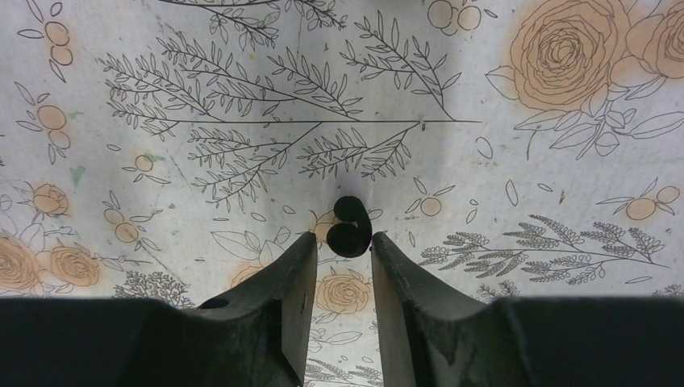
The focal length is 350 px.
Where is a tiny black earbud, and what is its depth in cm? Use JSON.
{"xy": [348, 238], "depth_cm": 15.9}
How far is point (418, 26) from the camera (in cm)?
12.7
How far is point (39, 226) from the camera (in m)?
0.18
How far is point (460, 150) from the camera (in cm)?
14.5
